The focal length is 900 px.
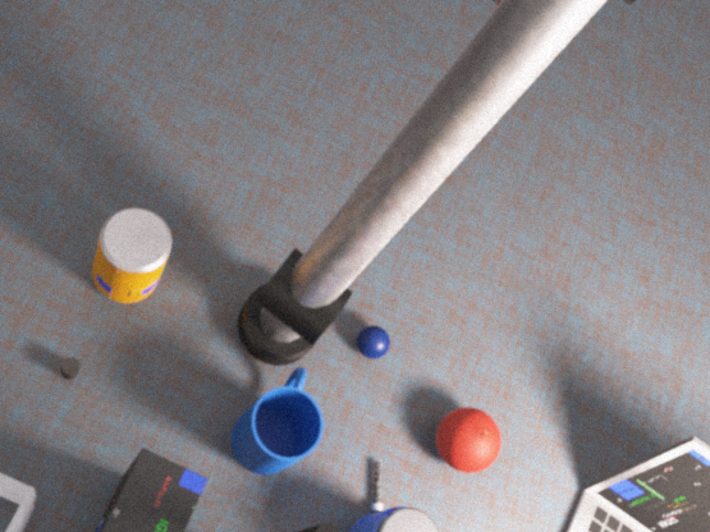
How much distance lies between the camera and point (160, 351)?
3.318ft

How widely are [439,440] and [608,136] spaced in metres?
0.565

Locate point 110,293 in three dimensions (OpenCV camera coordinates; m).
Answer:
(-0.270, 0.030, 0.992)

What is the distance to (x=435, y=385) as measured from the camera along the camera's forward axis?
3.641 feet

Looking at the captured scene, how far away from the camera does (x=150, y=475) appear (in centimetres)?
79.6

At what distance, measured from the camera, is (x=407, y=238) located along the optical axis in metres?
1.169

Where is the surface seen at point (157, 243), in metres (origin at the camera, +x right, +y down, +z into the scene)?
(-0.206, -0.023, 0.937)

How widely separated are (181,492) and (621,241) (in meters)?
0.754

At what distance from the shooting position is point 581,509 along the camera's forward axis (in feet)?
3.620

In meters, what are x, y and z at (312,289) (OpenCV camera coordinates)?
(-0.042, 0.023, 0.904)

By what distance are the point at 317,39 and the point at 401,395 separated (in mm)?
500

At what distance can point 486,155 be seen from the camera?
4.129 feet

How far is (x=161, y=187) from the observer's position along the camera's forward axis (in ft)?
3.545

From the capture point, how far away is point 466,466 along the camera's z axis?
40.69 inches

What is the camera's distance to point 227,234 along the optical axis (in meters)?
1.087
